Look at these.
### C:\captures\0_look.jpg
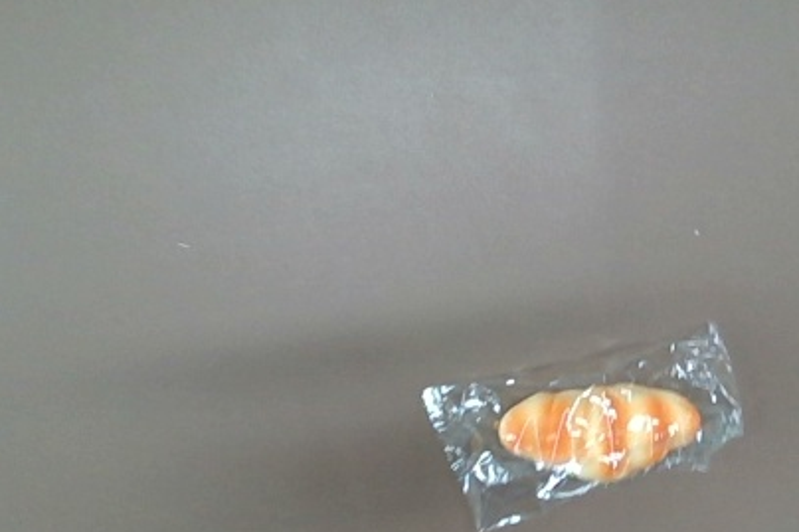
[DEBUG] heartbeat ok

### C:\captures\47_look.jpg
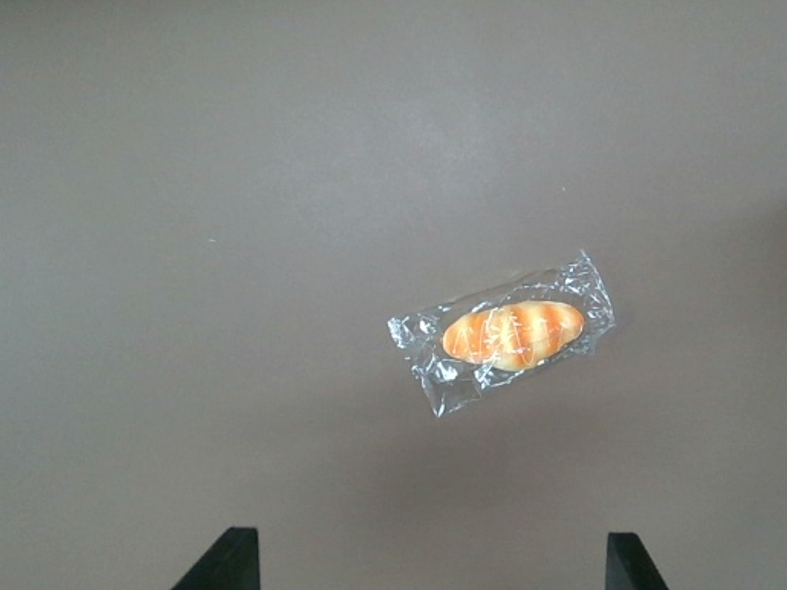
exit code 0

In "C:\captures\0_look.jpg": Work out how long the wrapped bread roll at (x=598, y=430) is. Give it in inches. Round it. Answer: 5 in
